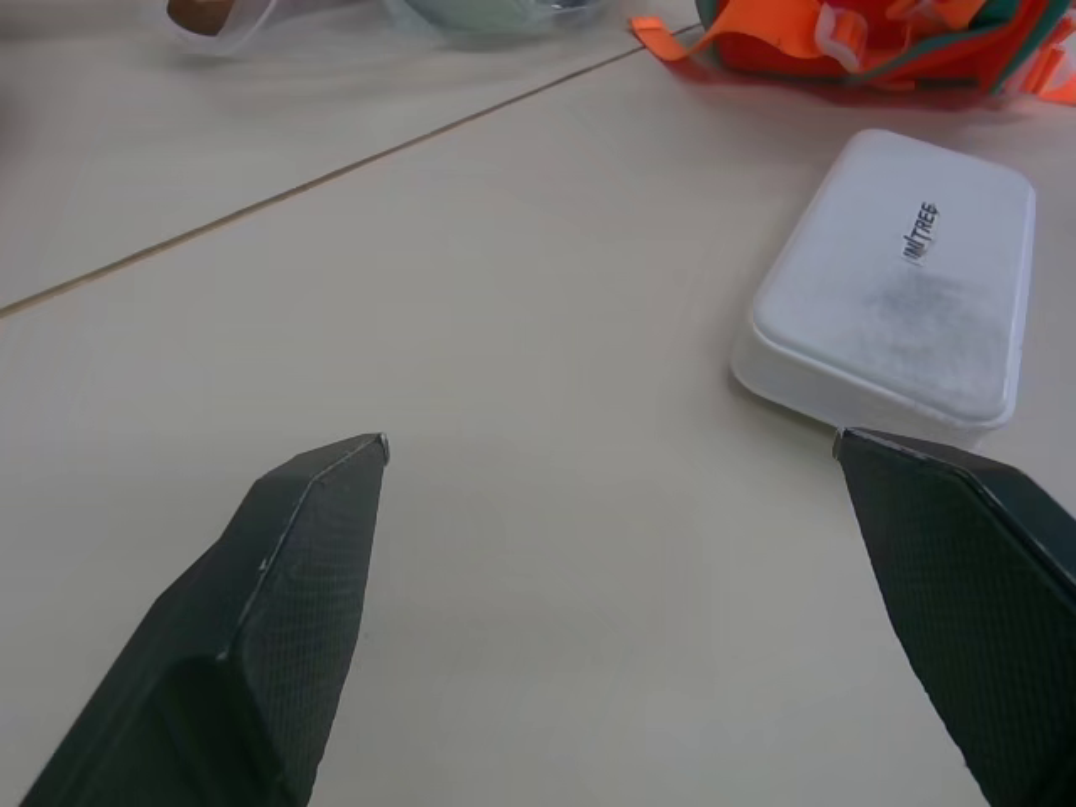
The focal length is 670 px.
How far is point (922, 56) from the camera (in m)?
0.36
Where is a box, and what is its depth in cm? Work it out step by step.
Location: (890, 278)
Edges: (779, 254), (1024, 327)
Apparent size = √((1024 - 779)² + (327 - 254)²) = 256 px
Real size ≈ 8.0 cm
Distance = focal length × real size / apparent size = 670 × 8.0 / 256 = 20.9 cm
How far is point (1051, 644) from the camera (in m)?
0.06
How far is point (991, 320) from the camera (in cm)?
21.0
